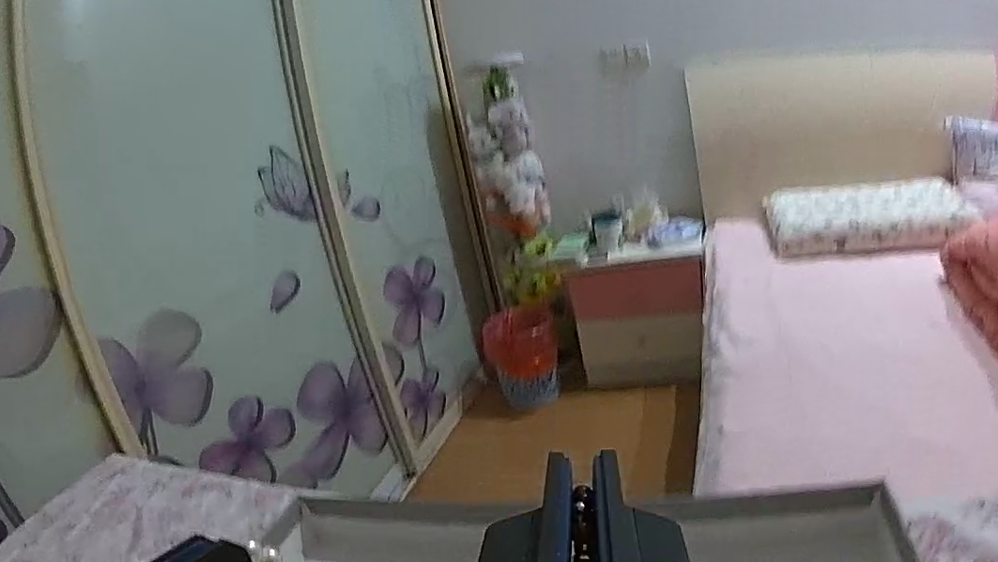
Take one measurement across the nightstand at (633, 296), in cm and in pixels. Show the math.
Actual size ≈ 47.5 cm
Edges: (630, 244), (639, 385)
Size in the image = √((639 - 630)² + (385 - 244)²) = 141 px
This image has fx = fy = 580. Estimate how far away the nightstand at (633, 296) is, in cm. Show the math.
Depth = focal length × actual size / size in the image = 580 × 47.5 / 141 = 195.4 cm
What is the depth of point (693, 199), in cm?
202.6
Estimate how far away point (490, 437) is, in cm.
185.0
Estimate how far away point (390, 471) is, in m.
1.60
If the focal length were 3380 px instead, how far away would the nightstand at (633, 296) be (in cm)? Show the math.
Depth = focal length × actual size / size in the image = 3380 × 47.5 / 141 = 1138.7 cm
